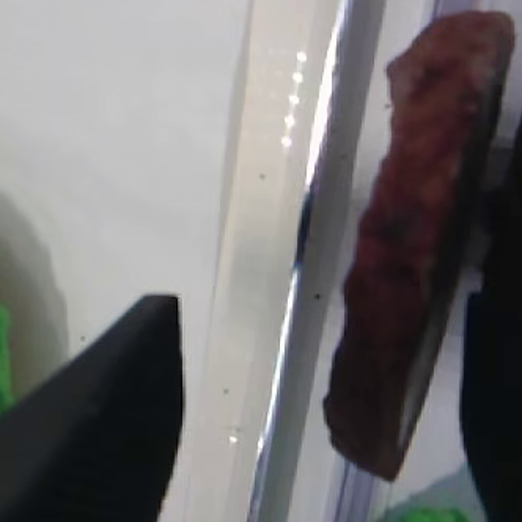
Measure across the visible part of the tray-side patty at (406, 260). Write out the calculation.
Physical size ≈ 8.0 cm
Edges: (362, 469), (460, 11)
Size in the image = sqrt((460 - 362)^2 + (469 - 11)^2) = 468 px
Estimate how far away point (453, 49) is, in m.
0.120
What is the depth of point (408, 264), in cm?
11.2
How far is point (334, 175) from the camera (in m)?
0.205
